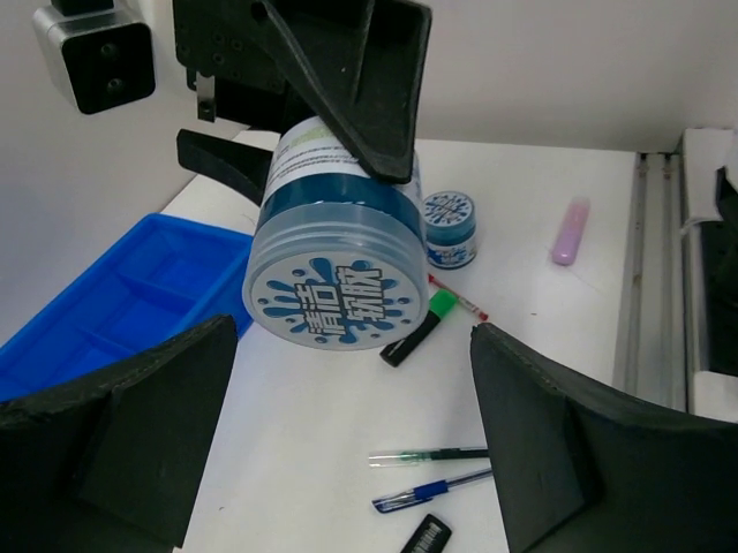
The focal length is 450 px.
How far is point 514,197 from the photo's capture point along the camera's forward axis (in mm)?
614

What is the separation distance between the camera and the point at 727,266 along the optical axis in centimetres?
43.3

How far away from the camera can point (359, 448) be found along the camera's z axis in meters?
0.424

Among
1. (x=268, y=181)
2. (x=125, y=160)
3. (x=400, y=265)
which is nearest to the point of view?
(x=400, y=265)

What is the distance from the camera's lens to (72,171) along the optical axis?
0.617 metres

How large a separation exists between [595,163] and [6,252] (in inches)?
31.02

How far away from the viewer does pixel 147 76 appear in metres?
0.225

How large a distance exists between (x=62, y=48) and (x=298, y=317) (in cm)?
15.2

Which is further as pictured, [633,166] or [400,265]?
[633,166]

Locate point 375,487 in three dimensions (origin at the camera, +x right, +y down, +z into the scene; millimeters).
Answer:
(6, 183, 397)

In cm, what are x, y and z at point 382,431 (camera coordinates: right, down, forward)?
(1.3, 14.4, 43.0)

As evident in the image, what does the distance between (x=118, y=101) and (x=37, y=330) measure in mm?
413

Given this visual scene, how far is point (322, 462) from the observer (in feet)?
1.383

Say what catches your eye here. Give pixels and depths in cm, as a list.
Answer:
- tray (105,312): 57.9 cm

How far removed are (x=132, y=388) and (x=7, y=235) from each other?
24.76 inches

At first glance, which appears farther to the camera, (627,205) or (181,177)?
(181,177)

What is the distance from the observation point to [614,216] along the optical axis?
55.6 centimetres

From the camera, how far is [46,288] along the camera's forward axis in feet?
2.031
